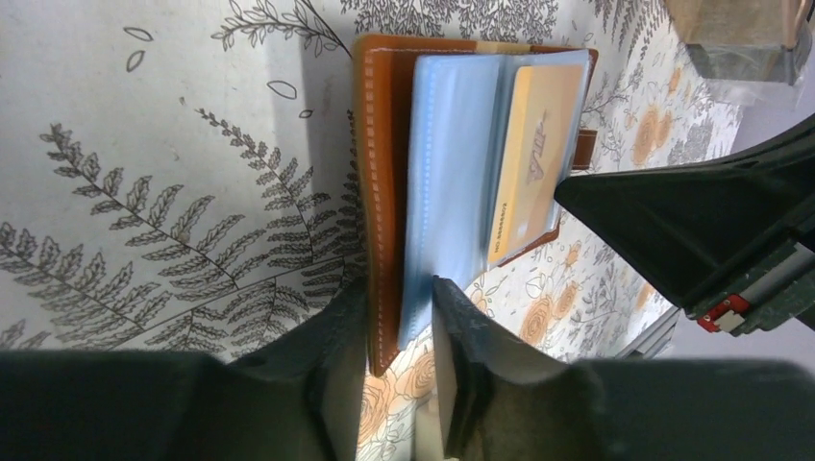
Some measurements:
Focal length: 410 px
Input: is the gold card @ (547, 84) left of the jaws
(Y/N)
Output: N
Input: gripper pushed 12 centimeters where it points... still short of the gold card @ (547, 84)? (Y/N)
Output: N
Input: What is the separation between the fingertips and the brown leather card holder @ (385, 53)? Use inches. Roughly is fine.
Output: Around 3 inches to the brown leather card holder @ (385, 53).
